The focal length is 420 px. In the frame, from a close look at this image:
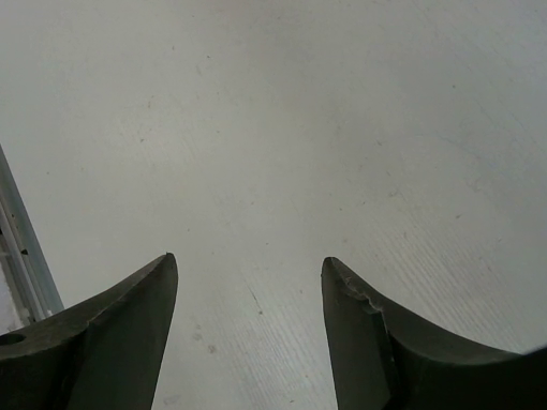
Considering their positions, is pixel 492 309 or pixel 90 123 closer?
pixel 492 309

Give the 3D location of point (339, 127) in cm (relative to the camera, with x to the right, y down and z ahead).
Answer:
(5.1, -6.0, 33.0)

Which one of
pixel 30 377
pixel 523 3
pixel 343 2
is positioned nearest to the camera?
pixel 30 377

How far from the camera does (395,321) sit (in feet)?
0.290

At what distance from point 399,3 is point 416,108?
90 mm

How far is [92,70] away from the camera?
15.93 inches

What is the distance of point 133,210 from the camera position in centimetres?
36.2

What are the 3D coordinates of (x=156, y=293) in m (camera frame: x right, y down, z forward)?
(-0.034, 0.026, 0.120)

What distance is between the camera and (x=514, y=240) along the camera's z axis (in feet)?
0.925

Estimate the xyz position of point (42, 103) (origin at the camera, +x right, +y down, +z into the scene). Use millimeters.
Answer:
(-229, -101, 413)

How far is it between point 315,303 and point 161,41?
0.274 m

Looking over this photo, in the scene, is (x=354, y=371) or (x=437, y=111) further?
(x=437, y=111)

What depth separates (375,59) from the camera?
333 mm

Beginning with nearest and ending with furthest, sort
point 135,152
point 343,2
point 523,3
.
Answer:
point 523,3 → point 343,2 → point 135,152

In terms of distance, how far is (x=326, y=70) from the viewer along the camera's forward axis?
342mm

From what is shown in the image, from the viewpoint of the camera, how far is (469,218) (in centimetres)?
29.2

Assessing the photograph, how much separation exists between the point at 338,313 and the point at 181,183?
26.2 cm

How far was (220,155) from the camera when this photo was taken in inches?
13.83

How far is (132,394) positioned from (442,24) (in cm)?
33.4

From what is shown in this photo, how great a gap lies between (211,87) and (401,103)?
0.522 feet

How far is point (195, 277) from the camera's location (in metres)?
0.334

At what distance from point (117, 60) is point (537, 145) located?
0.360m
